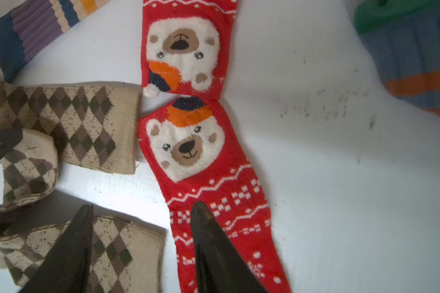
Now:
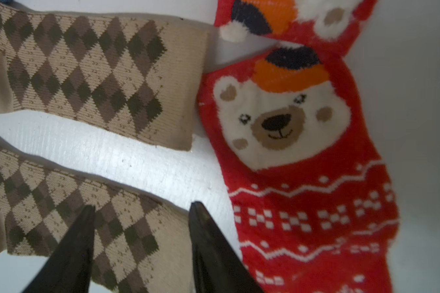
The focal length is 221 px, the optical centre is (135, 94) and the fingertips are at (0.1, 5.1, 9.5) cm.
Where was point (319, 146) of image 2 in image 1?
[211, 160]
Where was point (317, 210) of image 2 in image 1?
[210, 204]
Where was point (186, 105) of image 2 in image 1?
[128, 142]
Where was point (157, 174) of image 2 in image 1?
[119, 196]
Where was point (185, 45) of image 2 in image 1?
[124, 102]
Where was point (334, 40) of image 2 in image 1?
[206, 91]
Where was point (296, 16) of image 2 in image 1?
[181, 79]
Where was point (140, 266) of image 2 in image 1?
[120, 277]
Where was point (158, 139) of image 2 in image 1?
[113, 168]
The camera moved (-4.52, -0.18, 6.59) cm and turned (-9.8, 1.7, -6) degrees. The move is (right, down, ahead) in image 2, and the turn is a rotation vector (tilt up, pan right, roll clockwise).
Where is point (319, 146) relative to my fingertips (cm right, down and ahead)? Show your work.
Match in image 1: (211, 160)
Lens distortion: small
Corrected for the turn = (211, 160) rotated by (9.8, -1.7, 6) degrees = (196, 127)
Shift in x = 196 - 319 = -123 px
Pixels from centre = 196 - 135 = 61 px
Depth = (focal length × move right - pixels from centre × move ahead) / shift = (221 × (-4.52) - 61 × 6.59) / (-123) = (-998.92 - 401.99) / (-123) = -1400.91 / (-123) = 11.4 cm
Right of the camera ≈ 9.5 cm
Down from the camera ≈ 2.5 cm
From the fingertips = (right, down, depth) - fingertips = (9.5, 2.5, 11.4) - (0.1, 5.1, 9.5) = (9.4, -2.6, 1.9) cm
If I closed now, would that point be between the fingertips? no
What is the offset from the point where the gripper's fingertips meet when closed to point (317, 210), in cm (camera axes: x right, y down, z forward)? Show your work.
Match in image 1: (210, 204)
Lens distortion: small
Corrected for the turn = (210, 204) rotated by (9.8, -1.7, 6) degrees = (189, 166)
Shift in x = 189 - 317 = -128 px
Pixels from centre = 189 - 135 = 54 px
Depth = (focal length × move right - pixels from centre × move ahead) / shift = (221 × (-4.52) - 54 × 6.59) / (-128) = (-998.92 - 355.86) / (-128) = -1354.78 / (-128) = 10.6 cm
Right of the camera ≈ 8.8 cm
Down from the camera ≈ 5.2 cm
From the fingertips = (right, down, depth) - fingertips = (8.8, 5.2, 10.6) - (0.1, 5.1, 9.5) = (8.7, 0.1, 1.1) cm
If I closed now, would that point be between the fingertips? no
